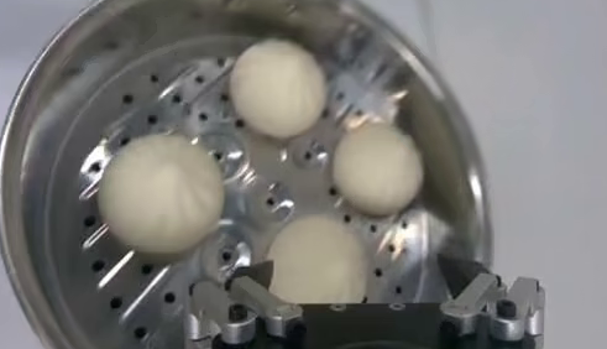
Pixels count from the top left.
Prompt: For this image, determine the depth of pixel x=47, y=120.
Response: 23.5 cm

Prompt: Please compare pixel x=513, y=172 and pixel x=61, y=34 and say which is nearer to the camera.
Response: pixel x=61, y=34

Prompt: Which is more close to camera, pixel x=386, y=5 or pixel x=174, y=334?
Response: pixel x=174, y=334

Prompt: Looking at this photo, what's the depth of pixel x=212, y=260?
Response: 27.8 cm

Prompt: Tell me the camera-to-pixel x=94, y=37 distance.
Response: 24.3 cm

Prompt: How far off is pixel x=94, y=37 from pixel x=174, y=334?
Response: 18.0 cm

